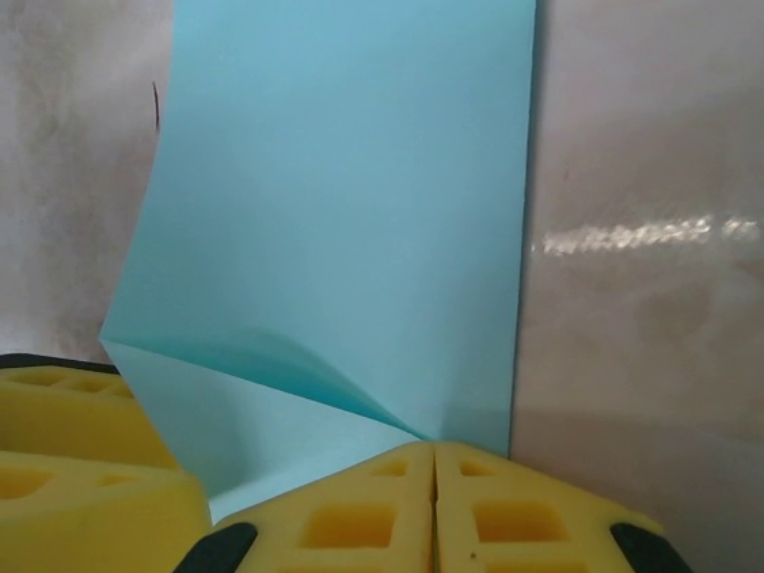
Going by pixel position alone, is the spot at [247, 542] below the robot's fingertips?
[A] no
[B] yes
B
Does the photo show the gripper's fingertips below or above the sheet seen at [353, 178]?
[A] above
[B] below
B
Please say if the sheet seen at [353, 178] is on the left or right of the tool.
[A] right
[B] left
B
